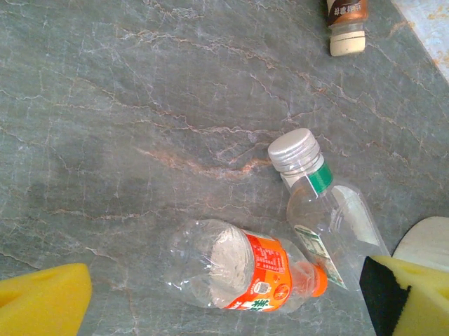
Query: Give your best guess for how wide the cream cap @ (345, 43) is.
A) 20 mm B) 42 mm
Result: A
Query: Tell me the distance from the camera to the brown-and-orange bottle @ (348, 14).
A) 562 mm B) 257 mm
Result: B
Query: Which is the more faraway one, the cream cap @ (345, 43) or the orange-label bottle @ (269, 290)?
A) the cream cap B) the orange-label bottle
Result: A
